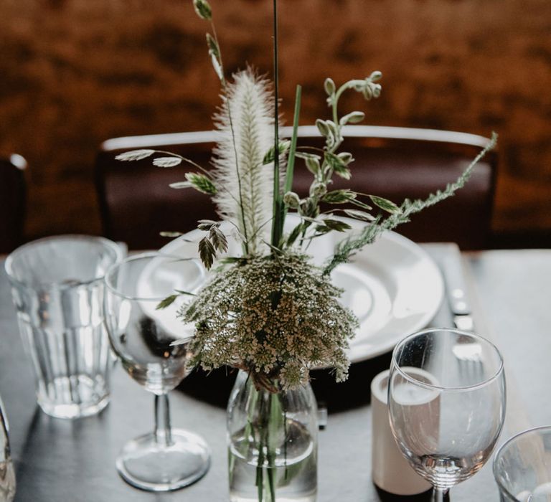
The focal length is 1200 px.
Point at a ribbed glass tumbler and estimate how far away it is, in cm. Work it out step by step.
Pixel: (64, 320)
Edges: (57, 237), (73, 417)
Size in pixels = sqrt((73 - 57)**2 + (417 - 237)**2) = 181 px
Actual size ~ 13.9 cm
Distance from the camera = focal length * actual size / size in pixels = 1200 * 13.9 / 181 = 92.2 cm
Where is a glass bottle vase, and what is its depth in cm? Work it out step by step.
Pixel: (272, 443)
Edges: (246, 373), (279, 500)
Size in pixels = sqrt((279 - 246)**2 + (500 - 373)**2) = 131 px
Actual size ~ 8.5 cm
Distance from the camera = focal length * actual size / size in pixels = 1200 * 8.5 / 131 = 77.9 cm
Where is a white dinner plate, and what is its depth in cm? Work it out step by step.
Pixel: (368, 285)
Edges: (170, 242), (439, 305)
Size in pixels = sqrt((439 - 170)**2 + (305 - 242)**2) = 276 px
Actual size ~ 23.9 cm
Distance from the camera = focal length * actual size / size in pixels = 1200 * 23.9 / 276 = 103.9 cm
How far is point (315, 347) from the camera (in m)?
0.71
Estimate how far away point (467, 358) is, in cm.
78.3
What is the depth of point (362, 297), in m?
1.03
